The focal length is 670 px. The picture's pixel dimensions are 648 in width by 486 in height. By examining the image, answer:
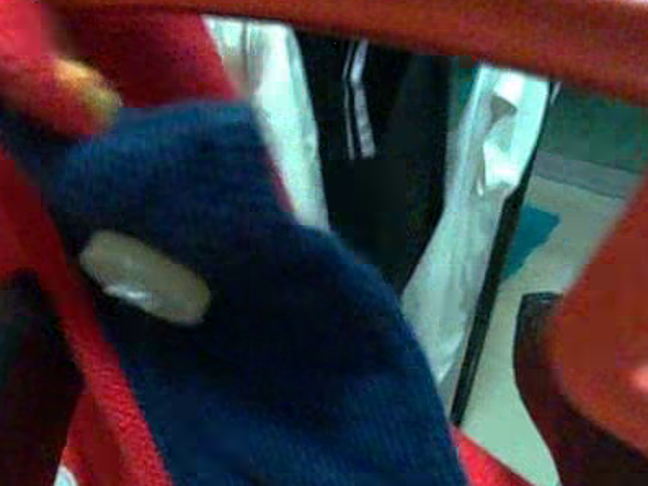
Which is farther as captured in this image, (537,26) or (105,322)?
(105,322)

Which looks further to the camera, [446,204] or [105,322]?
[446,204]

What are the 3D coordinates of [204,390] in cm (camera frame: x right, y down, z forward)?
(-1.4, 1.7, 7.8)

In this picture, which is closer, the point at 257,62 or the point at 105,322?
the point at 105,322

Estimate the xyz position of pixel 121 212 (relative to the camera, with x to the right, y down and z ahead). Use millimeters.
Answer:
(-20, -3, 63)

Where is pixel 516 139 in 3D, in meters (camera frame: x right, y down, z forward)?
(0.188, -0.102, 0.681)

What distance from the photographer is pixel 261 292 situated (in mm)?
70

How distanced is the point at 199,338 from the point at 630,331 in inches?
1.72

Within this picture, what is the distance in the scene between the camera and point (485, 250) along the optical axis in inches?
31.73

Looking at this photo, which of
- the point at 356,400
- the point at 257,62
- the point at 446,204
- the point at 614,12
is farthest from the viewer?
the point at 446,204

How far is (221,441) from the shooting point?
0.08 meters

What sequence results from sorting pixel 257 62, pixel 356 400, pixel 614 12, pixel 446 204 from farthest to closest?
pixel 446 204, pixel 257 62, pixel 356 400, pixel 614 12

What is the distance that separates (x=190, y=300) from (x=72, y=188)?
0.056ft

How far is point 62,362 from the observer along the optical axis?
0.257 ft

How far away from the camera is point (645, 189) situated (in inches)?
2.25

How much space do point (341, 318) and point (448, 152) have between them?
2.062ft

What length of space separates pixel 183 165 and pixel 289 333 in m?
0.02

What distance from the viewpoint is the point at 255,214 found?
2.45 inches

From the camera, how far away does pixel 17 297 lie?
0.242 feet

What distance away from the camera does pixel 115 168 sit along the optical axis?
6.0cm

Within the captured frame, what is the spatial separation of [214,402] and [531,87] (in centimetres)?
63.4

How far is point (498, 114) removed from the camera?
659 millimetres

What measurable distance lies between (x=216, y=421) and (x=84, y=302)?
0.02 metres
